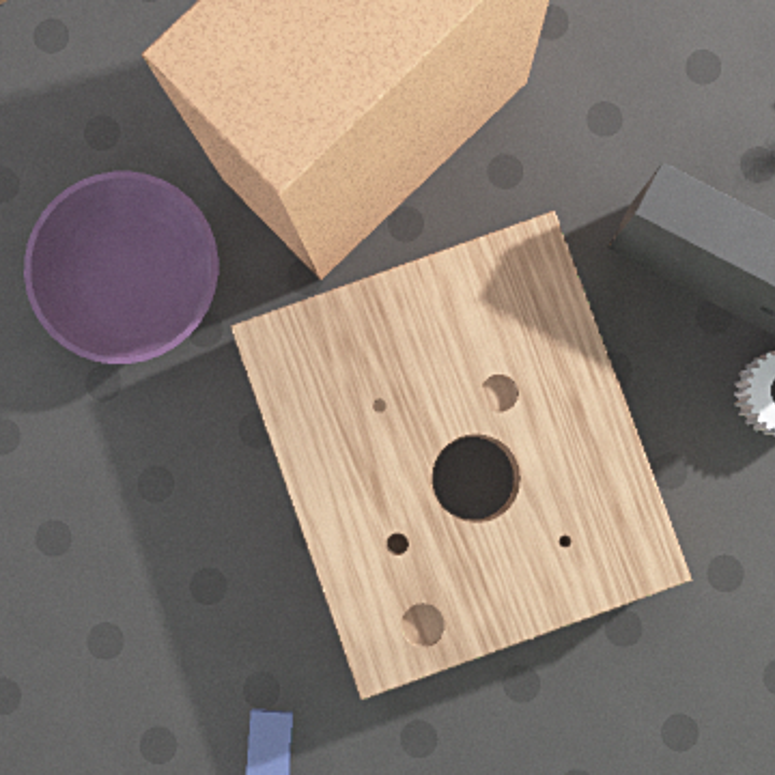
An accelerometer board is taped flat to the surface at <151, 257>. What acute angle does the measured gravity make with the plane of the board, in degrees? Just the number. 90
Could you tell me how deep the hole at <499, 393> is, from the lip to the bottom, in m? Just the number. 0.005
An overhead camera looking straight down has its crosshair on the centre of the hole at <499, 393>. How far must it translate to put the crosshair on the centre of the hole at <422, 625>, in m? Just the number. 0.105
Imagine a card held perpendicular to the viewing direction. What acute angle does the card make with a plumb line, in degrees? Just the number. 86
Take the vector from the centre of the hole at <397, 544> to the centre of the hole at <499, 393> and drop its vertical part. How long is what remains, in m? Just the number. 0.078
